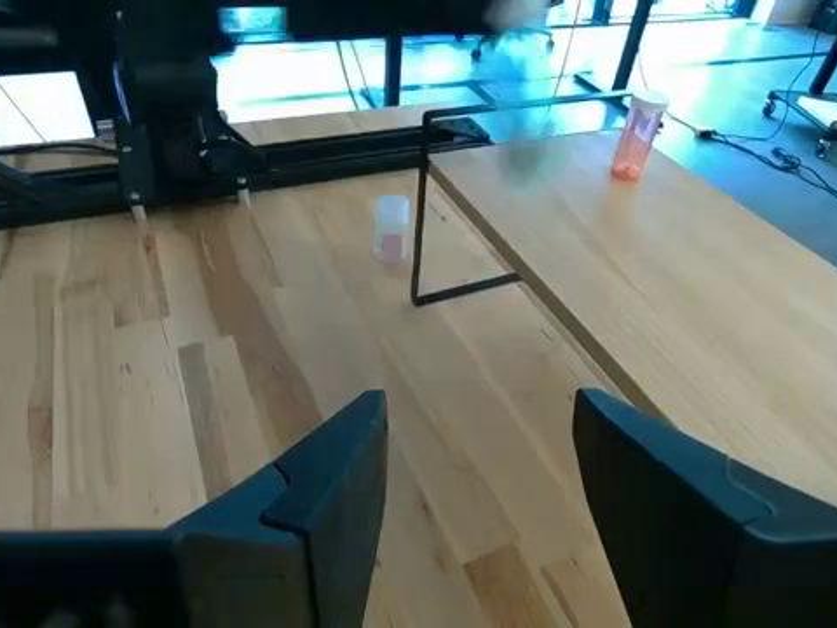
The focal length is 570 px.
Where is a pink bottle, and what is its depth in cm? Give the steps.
Pixel: (647, 102)
Edge pixels: (623, 180), (652, 91)
Span in the image = √((652 - 623)² + (180 - 91)²) = 94 px
Actual span ≈ 6.4 cm
Depth = focal length · actual span / span in the image = 570 · 6.4 / 94 = 38.8 cm
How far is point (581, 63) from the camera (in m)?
3.374
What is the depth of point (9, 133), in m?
0.685
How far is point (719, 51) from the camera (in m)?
3.704
